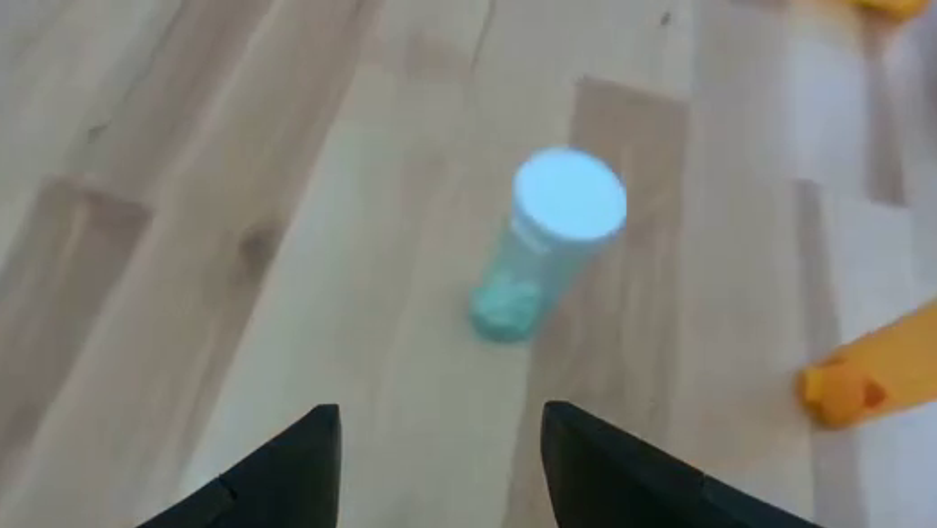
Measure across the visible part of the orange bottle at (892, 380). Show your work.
Real size ≈ 2.2 cm
Edge pixels: (869, 333), (906, 406)
Size in the image = √((906 - 869)² + (406 - 333)²) = 82 px
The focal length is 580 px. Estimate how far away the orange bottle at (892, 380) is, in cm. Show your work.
Depth = focal length · real size / size in the image = 580 · 2.2 / 82 = 15.6 cm
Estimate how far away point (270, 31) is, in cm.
23.4
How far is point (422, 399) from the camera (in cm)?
17.4
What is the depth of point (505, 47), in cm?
24.2
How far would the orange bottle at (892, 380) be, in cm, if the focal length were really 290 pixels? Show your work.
Depth = focal length · real size / size in the image = 290 · 2.2 / 82 = 7.8 cm
